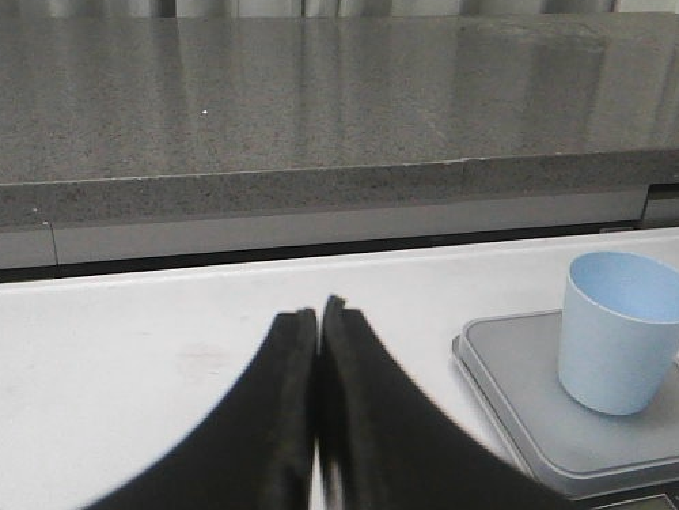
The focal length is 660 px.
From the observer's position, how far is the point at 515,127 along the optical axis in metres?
0.696

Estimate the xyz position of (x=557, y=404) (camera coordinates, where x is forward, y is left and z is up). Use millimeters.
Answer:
(446, -140, -95)

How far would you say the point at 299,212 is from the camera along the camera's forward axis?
2.019 feet

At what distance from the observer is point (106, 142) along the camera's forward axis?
616 millimetres

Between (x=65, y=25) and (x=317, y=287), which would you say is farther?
(x=65, y=25)

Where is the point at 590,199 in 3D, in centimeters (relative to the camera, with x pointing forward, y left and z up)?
(69.2, -25.6, 5.8)

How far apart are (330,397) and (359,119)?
0.620m

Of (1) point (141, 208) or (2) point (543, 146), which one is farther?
(2) point (543, 146)

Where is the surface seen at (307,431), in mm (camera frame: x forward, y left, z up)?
(89, 4, -23)

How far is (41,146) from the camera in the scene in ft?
1.970

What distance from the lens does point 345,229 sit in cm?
63.8

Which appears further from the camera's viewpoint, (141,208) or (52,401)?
(141,208)

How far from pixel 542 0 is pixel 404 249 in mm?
781

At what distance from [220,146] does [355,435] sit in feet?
1.854

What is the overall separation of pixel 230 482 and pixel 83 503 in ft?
1.235

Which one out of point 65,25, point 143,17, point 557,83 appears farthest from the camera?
point 143,17

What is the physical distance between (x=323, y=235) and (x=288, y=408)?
1.812ft

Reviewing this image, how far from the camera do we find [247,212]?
600mm

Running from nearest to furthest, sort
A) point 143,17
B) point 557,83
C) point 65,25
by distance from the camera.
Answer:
point 557,83, point 65,25, point 143,17

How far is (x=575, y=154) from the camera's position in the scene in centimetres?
64.4

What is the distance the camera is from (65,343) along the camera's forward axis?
51.8 centimetres

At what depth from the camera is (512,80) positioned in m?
0.838

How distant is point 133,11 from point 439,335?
0.816 m
